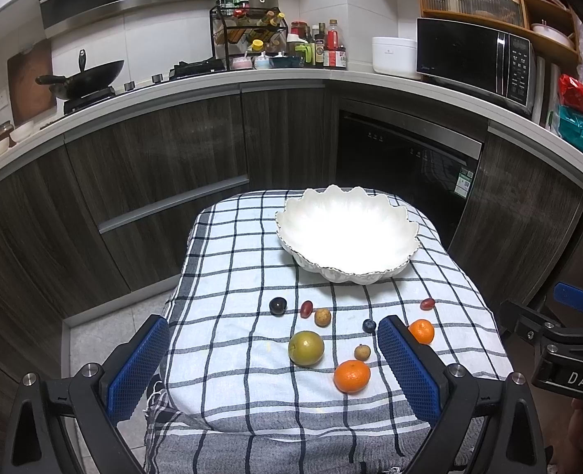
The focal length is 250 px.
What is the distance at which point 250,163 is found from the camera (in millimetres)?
899

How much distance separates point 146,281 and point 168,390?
758 mm

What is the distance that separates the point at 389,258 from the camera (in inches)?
18.49

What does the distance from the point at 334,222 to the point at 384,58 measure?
0.85m

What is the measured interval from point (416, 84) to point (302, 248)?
22.70 inches

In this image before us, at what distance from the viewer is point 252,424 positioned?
23.9 cm

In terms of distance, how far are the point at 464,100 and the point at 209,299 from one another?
74.6cm

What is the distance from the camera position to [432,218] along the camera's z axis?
0.75 metres

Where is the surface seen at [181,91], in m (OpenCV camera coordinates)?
(-0.314, -0.433, 0.605)

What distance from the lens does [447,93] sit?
0.50 metres

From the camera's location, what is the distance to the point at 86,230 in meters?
0.65

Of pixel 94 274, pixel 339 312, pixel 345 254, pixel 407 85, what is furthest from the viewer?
pixel 94 274

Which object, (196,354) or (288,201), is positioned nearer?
(196,354)

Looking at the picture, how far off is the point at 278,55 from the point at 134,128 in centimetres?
75.4

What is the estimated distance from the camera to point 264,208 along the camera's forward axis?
2.059 feet

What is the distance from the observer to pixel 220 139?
0.79 m

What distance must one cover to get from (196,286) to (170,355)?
0.466 ft

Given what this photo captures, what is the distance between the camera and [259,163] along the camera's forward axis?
92.2 centimetres

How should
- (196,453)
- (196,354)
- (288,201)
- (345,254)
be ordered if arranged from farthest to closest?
(288,201)
(345,254)
(196,354)
(196,453)

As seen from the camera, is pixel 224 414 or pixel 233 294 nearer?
pixel 224 414

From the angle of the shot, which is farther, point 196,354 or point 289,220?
point 289,220

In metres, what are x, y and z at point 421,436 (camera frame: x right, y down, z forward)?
(0.172, 0.248, 0.214)

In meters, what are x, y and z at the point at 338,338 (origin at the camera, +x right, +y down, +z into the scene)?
(0.071, 0.149, 0.349)
